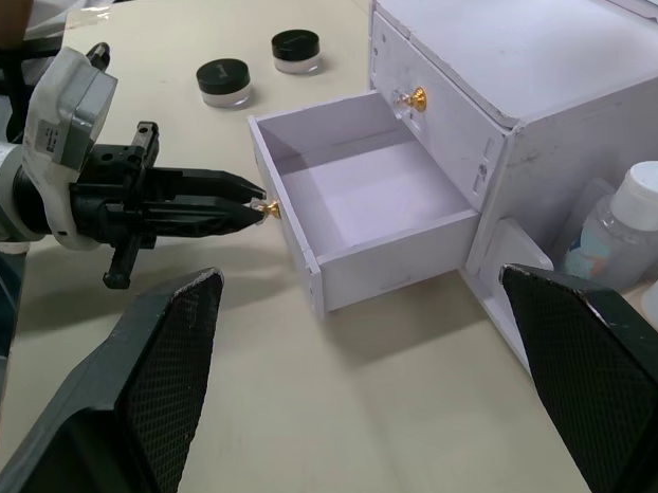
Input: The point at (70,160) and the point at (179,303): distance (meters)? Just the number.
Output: 0.174
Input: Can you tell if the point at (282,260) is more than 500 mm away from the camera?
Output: no
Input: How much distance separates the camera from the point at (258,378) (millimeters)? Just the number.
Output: 243
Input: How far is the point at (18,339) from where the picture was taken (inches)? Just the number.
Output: 10.5
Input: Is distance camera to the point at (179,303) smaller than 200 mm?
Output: yes
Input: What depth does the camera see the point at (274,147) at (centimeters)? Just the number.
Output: 32.9
